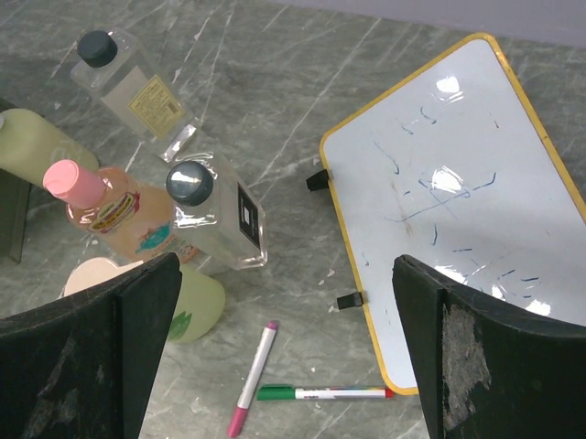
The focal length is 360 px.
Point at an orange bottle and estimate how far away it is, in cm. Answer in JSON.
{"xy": [126, 212], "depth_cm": 31.5}
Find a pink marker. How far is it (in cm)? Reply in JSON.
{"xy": [239, 416], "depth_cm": 37.6}
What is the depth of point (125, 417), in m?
0.100
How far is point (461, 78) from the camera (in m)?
0.339
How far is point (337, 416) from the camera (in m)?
0.371
